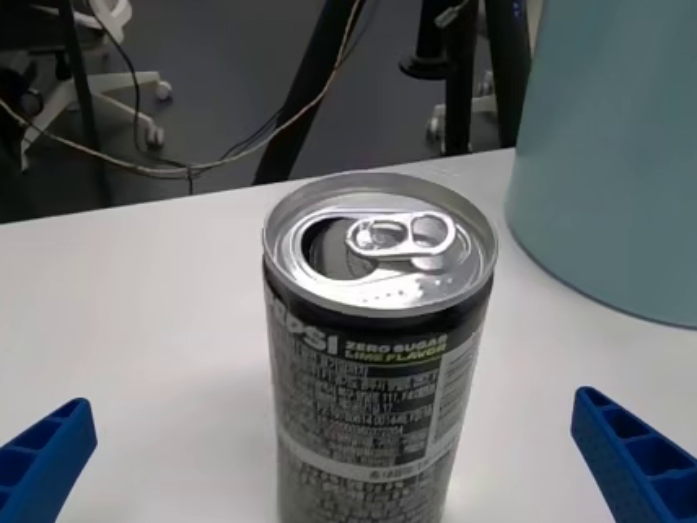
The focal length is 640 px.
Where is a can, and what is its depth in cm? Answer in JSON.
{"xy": [375, 316], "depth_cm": 12.4}
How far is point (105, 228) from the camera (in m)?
0.319
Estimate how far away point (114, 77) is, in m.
2.246
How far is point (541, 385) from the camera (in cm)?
24.0
